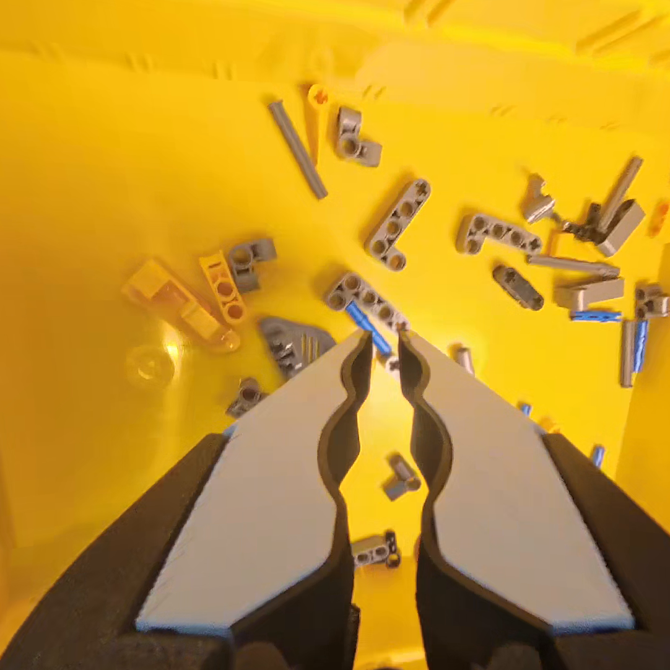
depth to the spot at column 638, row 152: 19cm
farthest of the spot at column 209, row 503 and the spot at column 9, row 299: the spot at column 9, row 299
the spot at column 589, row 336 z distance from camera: 21cm
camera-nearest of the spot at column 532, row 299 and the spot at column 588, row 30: the spot at column 588, row 30
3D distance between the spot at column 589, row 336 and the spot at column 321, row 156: 13cm
